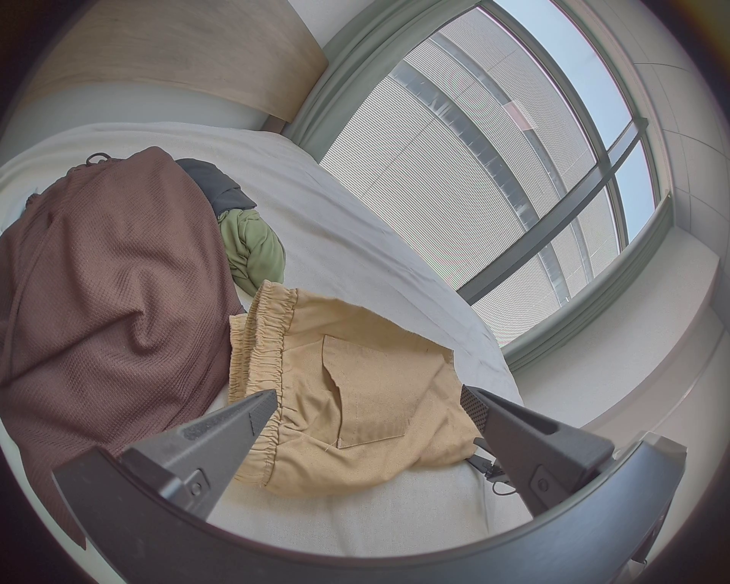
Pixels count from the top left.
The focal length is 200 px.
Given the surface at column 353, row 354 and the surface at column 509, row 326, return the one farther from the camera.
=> the surface at column 509, row 326
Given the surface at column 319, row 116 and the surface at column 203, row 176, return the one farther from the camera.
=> the surface at column 319, row 116
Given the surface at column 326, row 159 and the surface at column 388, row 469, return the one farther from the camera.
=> the surface at column 326, row 159
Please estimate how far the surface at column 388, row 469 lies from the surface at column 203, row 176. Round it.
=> ~16 inches
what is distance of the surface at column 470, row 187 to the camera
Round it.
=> ~41 inches
